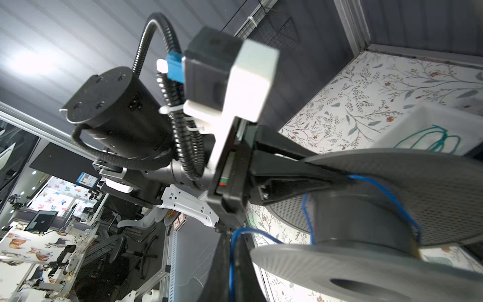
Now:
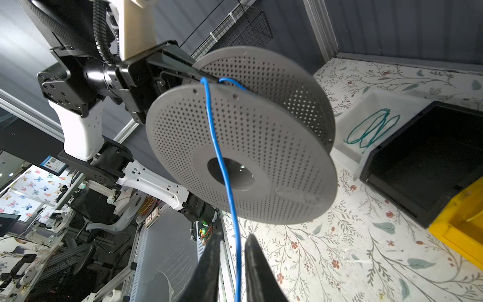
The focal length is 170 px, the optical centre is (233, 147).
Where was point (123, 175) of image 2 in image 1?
[161, 202]
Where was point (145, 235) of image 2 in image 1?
[174, 238]
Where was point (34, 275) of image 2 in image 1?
[77, 263]
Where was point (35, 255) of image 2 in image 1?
[75, 246]
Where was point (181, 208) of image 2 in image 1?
[213, 227]
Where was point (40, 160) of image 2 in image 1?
[75, 178]
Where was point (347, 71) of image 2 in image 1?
[383, 69]
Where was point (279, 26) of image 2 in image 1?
[304, 23]
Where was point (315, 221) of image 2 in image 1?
hidden
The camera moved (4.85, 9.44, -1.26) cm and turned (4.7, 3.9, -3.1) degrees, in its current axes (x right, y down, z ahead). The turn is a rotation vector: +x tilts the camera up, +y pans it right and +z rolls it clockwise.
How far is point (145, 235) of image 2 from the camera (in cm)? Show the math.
In image 1: (174, 238)
Lens distortion: small, but non-square pixels can throw off triangulation
Estimated depth ~ 87.2 cm
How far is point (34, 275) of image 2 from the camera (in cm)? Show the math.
In image 1: (77, 263)
Lens distortion: small, but non-square pixels can throw off triangulation
Estimated depth ~ 211.0 cm
